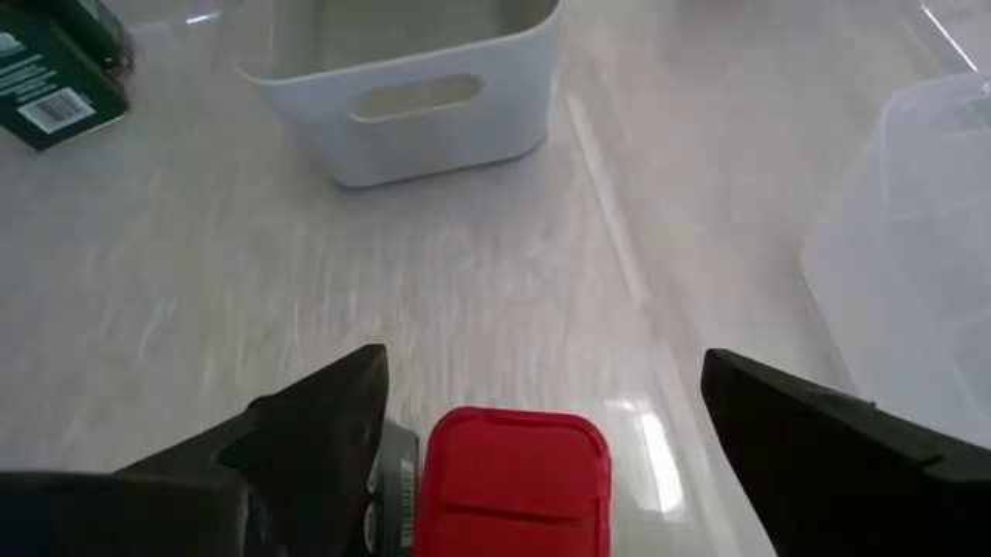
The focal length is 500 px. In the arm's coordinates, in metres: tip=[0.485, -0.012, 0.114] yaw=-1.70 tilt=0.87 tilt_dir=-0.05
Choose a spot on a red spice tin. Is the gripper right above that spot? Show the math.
Red spice tin: at (511, 475)
Spot straight below the gripper: (553, 405)
Offset right in the image ≈ -0.012 m
Offset up in the image ≈ -0.018 m
Image right, in the arm's axes = (cos(yaw), sin(yaw)) = (cos(-1.70), sin(-1.70)) = (-0.129, -0.992)
Image up, in the arm's axes = (-sin(yaw), cos(yaw)) = (0.992, -0.129)
Move = offset right × image right + offset up × image up = -0.012 × (-0.129, -0.992) + (-0.018) × (0.992, -0.129) = (-0.016, 0.014) m
Goal = tip + move = (0.485, -0.012) + (-0.016, 0.014) = (0.469, 0.002) m
Length of the move = √((-0.016)² + 0.014²) = 0.021 m
Lined up (within 0.02 m)? 0.021 ≥ 0.02, so no
